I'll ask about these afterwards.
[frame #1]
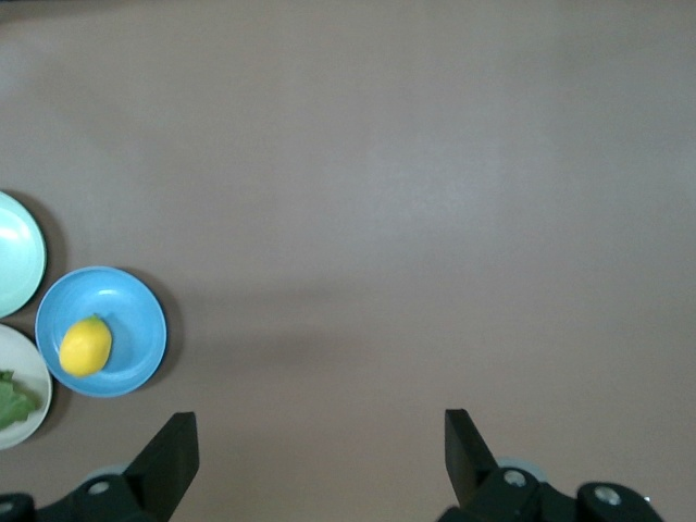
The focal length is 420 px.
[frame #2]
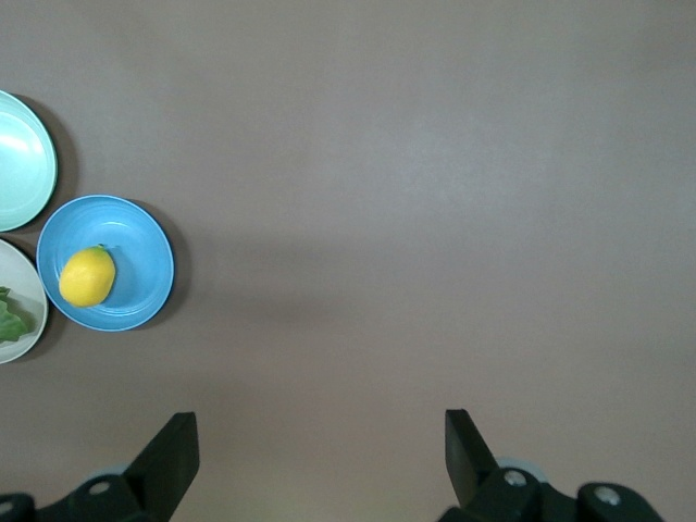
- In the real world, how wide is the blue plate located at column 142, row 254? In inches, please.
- 7.7 inches.
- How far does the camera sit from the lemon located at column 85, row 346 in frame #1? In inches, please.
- 23.0 inches.
